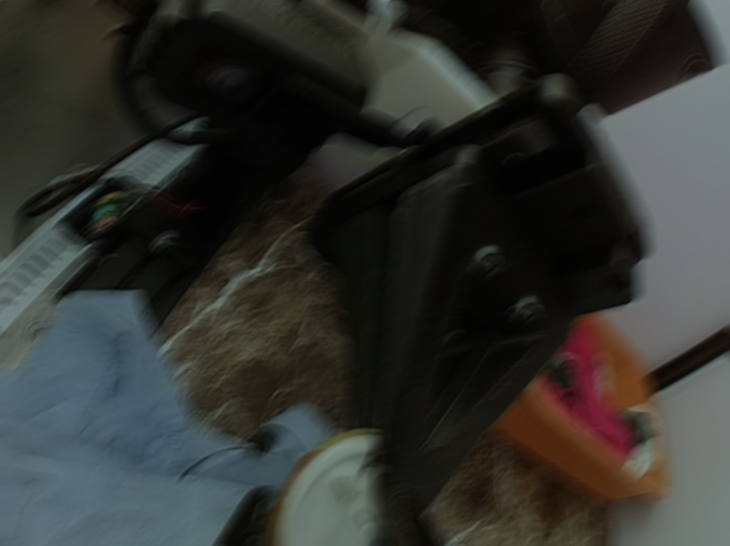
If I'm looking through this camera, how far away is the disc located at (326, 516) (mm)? 87 mm
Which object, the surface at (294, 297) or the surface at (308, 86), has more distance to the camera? the surface at (294, 297)
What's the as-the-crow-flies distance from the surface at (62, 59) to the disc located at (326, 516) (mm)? 552 mm
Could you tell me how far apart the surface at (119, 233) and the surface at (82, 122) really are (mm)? 142 mm
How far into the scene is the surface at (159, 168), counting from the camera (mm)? 433 mm
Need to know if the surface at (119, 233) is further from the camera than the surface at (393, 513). yes
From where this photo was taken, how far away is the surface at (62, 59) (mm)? 419 mm
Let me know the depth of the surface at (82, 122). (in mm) 396 mm
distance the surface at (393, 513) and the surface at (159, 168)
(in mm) 435 mm
